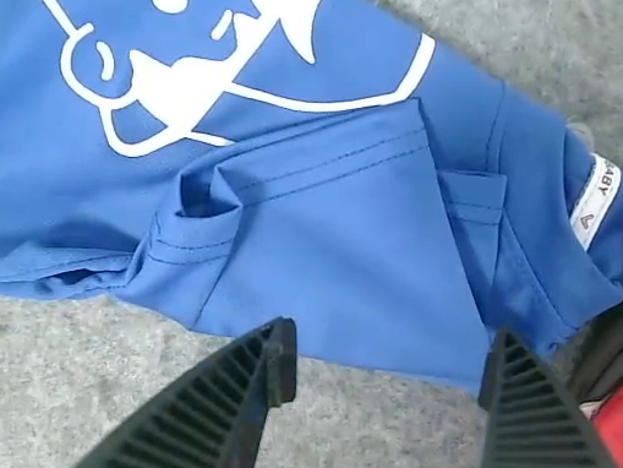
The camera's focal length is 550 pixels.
point x=389, y=93 z-depth:
193 mm
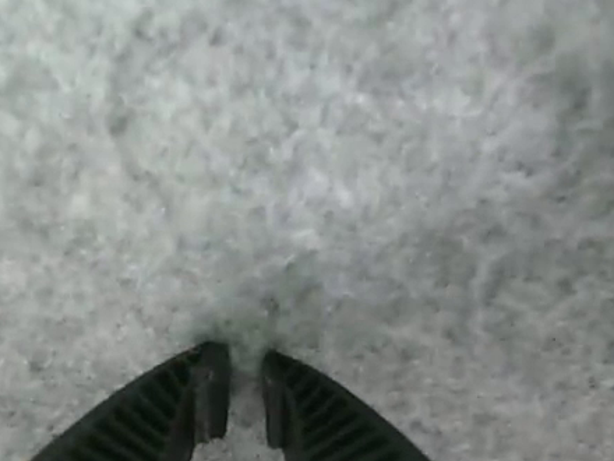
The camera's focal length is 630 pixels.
point x=205, y=273 z-depth:
104 mm
